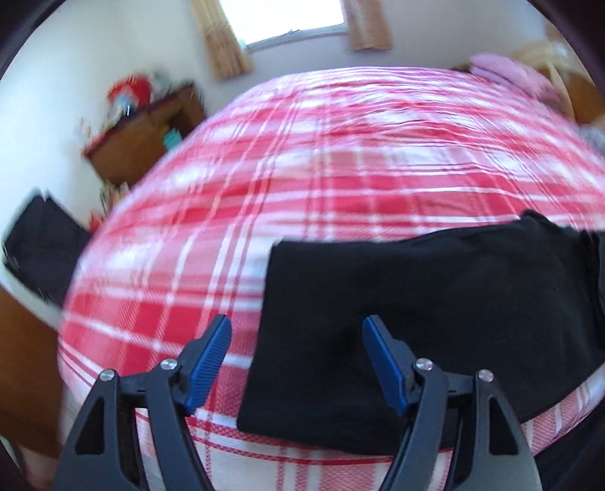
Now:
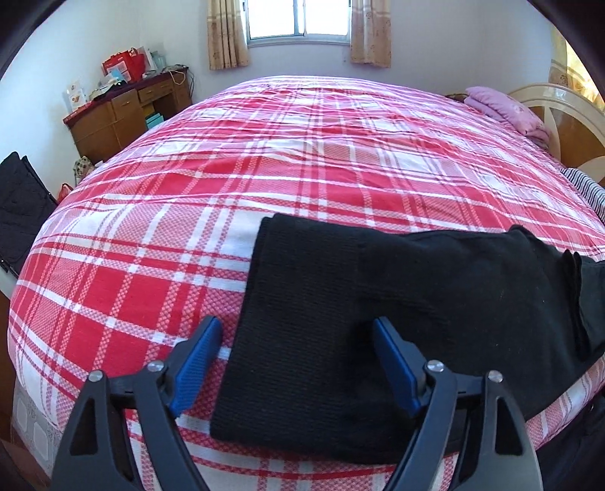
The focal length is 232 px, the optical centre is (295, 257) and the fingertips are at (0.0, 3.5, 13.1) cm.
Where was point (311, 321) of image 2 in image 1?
[314, 333]
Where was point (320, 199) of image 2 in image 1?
[329, 212]
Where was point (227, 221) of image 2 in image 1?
[244, 247]
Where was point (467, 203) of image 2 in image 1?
[476, 192]
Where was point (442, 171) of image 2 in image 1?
[450, 159]
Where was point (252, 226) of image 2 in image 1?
[266, 250]
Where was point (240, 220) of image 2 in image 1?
[256, 245]
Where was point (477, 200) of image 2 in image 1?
[486, 187]
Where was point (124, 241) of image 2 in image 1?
[159, 276]
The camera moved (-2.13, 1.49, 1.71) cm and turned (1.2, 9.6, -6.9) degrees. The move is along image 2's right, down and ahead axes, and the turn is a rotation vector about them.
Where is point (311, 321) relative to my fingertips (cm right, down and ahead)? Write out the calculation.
In image 1: (314, 333)
Lens distortion: small
Without the rotation = (314, 333) rotated by (-1.2, -9.6, 6.9) degrees = (265, 338)
Disparity in x = 265 - 311 = -46 px
Pixels from centre = 265 - 295 = -30 px
Depth = (focal length * move right - pixels from centre * move ahead) / disparity = (232 * (-2.13) - (-30) * 1.71) / (-46) = (-494.16 - (-51.3)) / (-46) = -442.86 / (-46) = 9.6 cm
Right of the camera = (x - centre x) * depth / focal length = (311 - 295) * 9.6 / 232 = 0.7 cm
Down from the camera = (y - centre y) * depth / focal length = (321 - 257) * 9.6 / 232 = 2.6 cm
Offset = (right, down, depth) - fingertips = (0.7, 2.6, 9.6) - (0.0, 3.5, 13.1) = (0.7, -0.9, -3.5) cm
If I closed now, would that point be between the fingertips? maybe
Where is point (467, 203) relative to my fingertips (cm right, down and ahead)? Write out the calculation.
In image 1: (476, 192)
Lens distortion: too large to triangulate
Depth by eye: about 19.5 cm
Right of the camera: about 18.7 cm
Down from the camera: about -5.9 cm
Offset = (right, down, depth) - fingertips = (18.7, -5.9, 19.5) - (0.0, 3.5, 13.1) = (18.7, -9.4, 6.4) cm
If I closed now, would that point be between the fingertips? no
